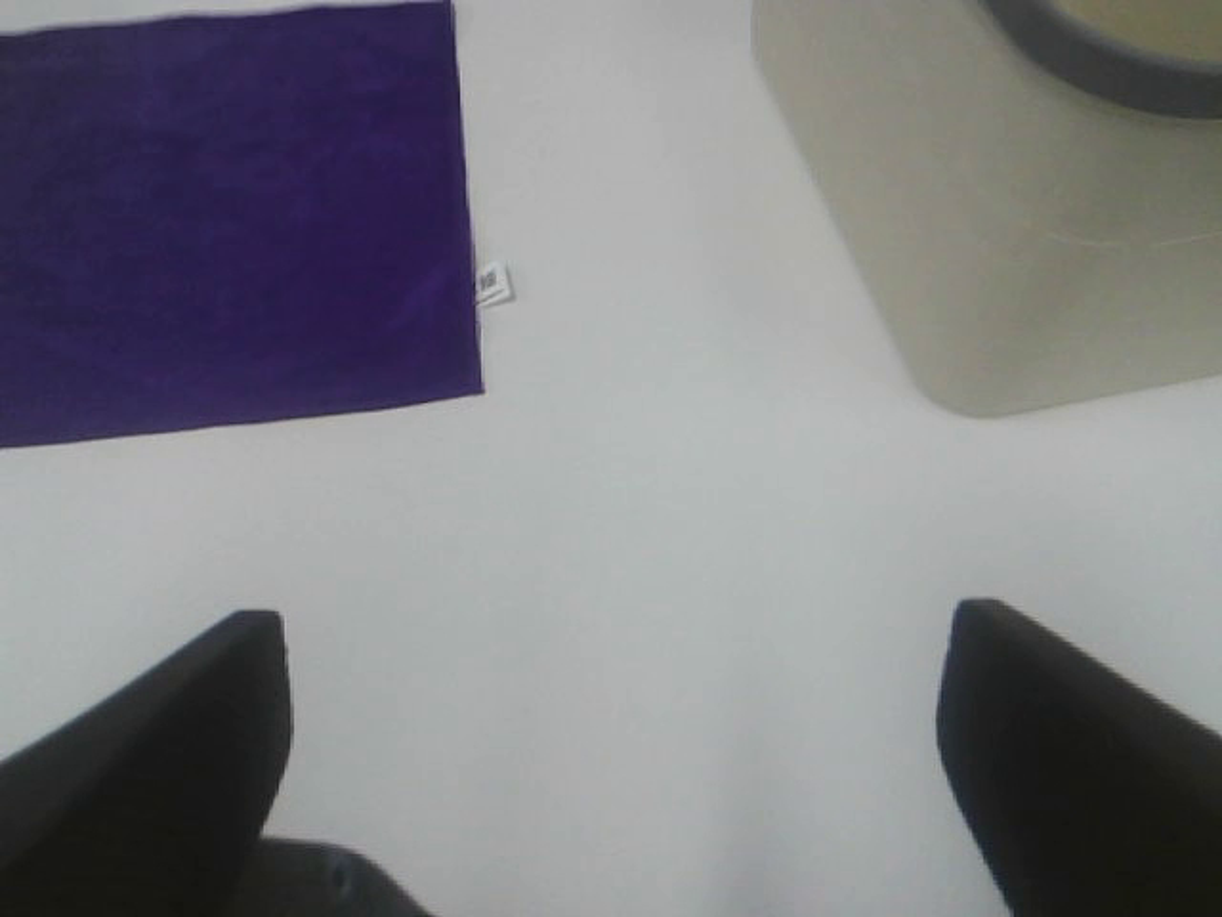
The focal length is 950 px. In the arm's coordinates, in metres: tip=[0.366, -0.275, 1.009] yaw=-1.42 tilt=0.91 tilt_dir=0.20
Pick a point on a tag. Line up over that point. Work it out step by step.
Tag: at (493, 285)
Spot straight below the gripper: (638, 886)
Error right in the picture ~ -0.066 m
Error up in the picture ~ 0.271 m
Picture right, in the arm's axes = (cos(yaw), sin(yaw)) = (cos(-1.42), sin(-1.42)) = (0.150, -0.989)
Picture up, in the arm's axes = (-sin(yaw), cos(yaw)) = (0.989, 0.150)
Move = error right * picture right + error up * picture up = -0.066 * (0.150, -0.989) + 0.271 * (0.989, 0.150) = (0.258, 0.106) m
Goal = tip + move = (0.366, -0.275) + (0.258, 0.106) = (0.624, -0.169) m
Distance to move = sqrt(0.258**2 + 0.106**2) = 0.279 m
Lined up to begin with (within 0.02 m)? 0.279 >= 0.02, so no
